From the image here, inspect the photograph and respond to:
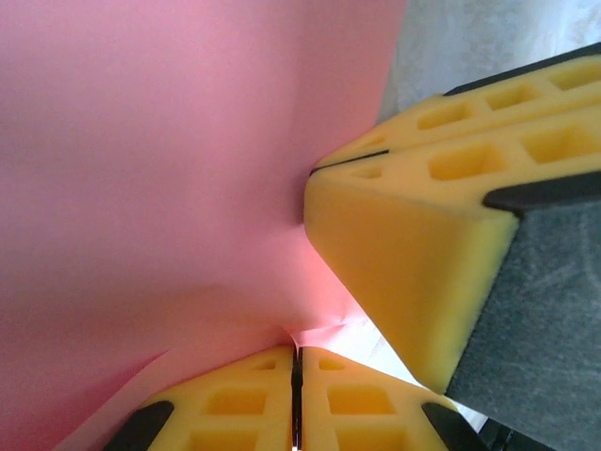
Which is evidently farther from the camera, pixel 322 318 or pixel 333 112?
pixel 322 318

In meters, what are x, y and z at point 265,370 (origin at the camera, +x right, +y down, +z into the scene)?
(-0.006, 0.029, 0.076)

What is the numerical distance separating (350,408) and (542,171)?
0.178 feet

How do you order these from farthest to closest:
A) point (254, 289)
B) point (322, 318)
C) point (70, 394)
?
point (322, 318) → point (254, 289) → point (70, 394)

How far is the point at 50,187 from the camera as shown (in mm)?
48

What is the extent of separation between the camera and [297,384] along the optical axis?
3.21 inches

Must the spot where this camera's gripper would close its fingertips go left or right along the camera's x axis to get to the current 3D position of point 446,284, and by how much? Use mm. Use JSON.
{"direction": "right", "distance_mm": 20}

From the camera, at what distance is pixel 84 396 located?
60mm

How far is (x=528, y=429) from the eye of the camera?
0.06 meters

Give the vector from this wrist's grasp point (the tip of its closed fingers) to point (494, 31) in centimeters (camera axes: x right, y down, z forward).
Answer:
(5.9, -9.3, 1.6)

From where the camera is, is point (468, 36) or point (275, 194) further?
point (468, 36)

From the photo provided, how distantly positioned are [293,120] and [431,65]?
0.05 m

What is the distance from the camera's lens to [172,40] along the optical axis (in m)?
0.05

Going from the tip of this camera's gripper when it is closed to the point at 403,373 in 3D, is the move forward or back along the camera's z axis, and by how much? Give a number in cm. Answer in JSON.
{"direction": "forward", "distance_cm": 5.8}

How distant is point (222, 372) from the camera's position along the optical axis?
0.246 feet

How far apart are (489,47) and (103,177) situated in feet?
0.38

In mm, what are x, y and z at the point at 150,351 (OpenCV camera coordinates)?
(-26, 22, 66)

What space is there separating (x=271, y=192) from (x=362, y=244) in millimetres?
21

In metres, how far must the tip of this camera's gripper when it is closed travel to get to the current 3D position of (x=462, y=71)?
0.09

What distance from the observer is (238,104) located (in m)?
0.06

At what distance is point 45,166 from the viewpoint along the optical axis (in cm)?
4.6

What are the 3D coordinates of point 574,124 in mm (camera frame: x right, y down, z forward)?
(40, -15, 52)

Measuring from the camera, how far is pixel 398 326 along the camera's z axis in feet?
0.20

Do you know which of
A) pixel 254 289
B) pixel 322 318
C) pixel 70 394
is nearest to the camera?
pixel 70 394

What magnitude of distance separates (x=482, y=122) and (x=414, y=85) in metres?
0.03
